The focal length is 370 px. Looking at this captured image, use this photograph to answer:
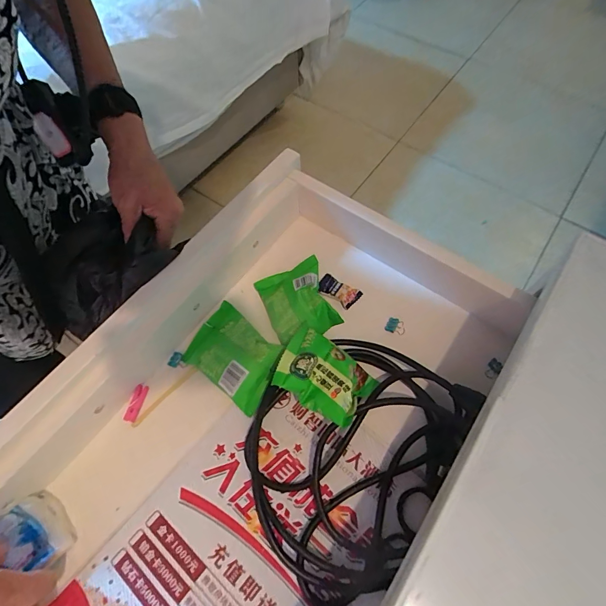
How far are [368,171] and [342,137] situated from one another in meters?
0.188

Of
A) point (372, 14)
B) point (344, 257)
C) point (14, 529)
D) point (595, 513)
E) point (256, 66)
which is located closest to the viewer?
point (595, 513)

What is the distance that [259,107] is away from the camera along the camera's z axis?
1236 mm

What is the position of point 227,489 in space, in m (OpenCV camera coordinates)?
(-0.067, 0.167, 0.333)

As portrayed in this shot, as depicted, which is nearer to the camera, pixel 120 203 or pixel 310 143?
pixel 120 203

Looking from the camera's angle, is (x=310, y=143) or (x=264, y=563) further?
(x=310, y=143)

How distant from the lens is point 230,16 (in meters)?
0.814

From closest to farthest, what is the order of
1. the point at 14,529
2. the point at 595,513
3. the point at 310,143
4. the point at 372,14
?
1. the point at 595,513
2. the point at 14,529
3. the point at 310,143
4. the point at 372,14

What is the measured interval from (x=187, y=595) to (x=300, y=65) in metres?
1.320

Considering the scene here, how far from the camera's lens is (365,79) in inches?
54.01

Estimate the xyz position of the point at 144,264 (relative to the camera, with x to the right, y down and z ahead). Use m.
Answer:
(-0.149, -0.036, 0.349)

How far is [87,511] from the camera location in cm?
32.8

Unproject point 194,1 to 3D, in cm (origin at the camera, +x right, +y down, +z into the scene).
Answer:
(-22.2, -62.0, 76.5)

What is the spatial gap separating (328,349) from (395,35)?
156.5cm

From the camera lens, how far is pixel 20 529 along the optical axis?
1.013 feet

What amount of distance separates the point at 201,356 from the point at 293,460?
133 mm

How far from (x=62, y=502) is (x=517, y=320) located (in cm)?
45.3

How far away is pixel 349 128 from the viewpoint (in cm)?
130.2

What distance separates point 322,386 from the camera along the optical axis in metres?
0.339

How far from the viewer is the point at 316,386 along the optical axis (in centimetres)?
33.8

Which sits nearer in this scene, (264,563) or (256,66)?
(264,563)

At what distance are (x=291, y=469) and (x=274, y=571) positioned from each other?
0.253 feet

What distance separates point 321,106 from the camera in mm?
1360
